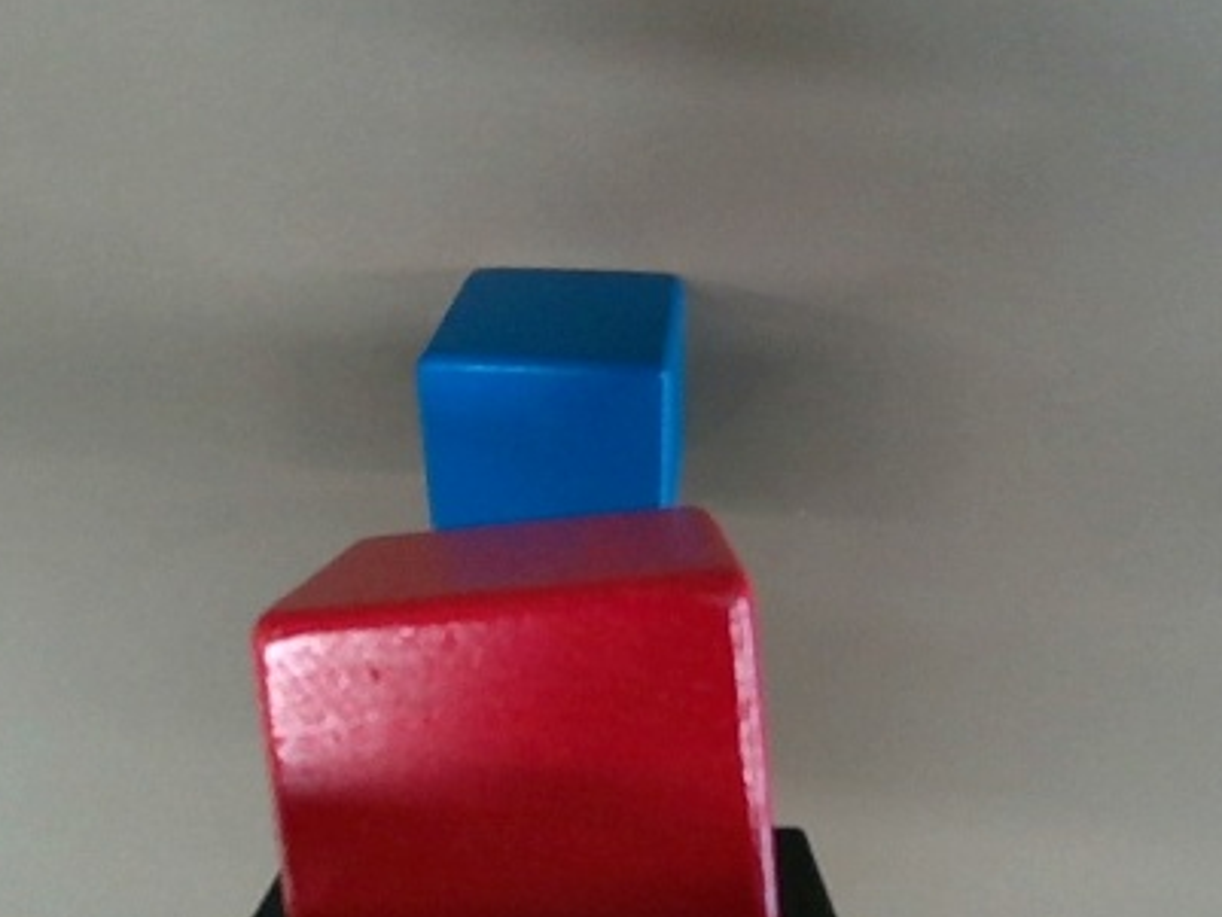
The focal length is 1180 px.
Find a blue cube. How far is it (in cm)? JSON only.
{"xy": [556, 400], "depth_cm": 22.6}
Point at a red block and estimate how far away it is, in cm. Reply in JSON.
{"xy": [516, 790], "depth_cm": 12.0}
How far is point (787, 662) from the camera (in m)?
0.31
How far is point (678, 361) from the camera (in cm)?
24.6
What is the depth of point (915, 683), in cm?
31.4
